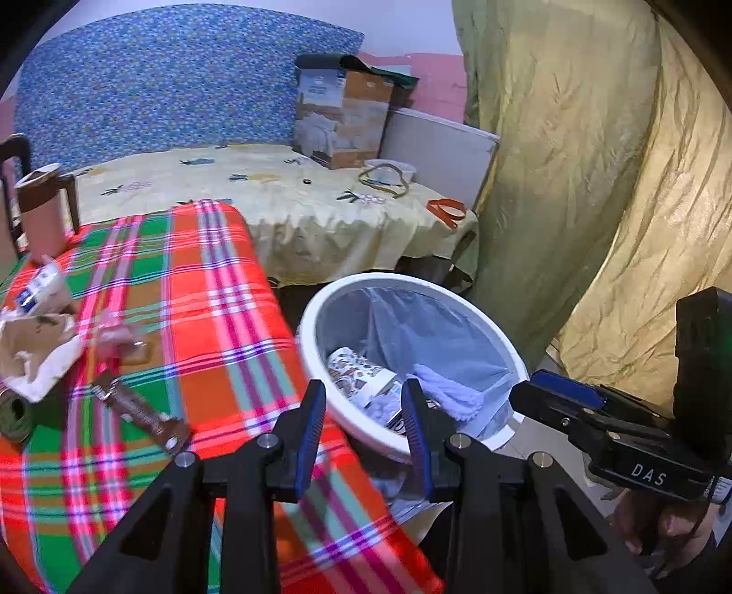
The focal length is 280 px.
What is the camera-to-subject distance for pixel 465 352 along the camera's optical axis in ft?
1.149

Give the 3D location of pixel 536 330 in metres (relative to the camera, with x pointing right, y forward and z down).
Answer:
(0.672, 0.938, 0.060)

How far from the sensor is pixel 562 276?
31.26 inches

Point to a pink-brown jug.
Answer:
(44,210)

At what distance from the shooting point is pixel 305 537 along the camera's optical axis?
0.123 m

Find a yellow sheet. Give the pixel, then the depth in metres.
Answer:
[284,192], 0.743 metres

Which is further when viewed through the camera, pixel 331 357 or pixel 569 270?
pixel 569 270

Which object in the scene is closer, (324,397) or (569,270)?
(324,397)

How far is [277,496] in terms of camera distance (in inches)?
2.53

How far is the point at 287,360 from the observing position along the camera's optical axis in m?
0.219

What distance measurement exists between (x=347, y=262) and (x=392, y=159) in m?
0.869

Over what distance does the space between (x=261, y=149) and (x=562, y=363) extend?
67.11 inches

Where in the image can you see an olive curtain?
(571, 182)

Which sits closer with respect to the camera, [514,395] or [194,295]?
[514,395]

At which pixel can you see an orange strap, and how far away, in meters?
(449, 210), 0.925 meters

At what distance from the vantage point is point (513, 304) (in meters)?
0.950

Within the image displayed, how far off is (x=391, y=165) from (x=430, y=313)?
93.3 cm

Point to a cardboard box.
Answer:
(343, 114)

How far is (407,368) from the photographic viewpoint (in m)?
0.394

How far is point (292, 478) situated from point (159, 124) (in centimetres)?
154.2

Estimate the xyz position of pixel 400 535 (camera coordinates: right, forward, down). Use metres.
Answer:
(0.024, 0.137, 0.139)

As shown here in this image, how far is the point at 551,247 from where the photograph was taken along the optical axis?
789 millimetres

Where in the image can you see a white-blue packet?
(41,283)
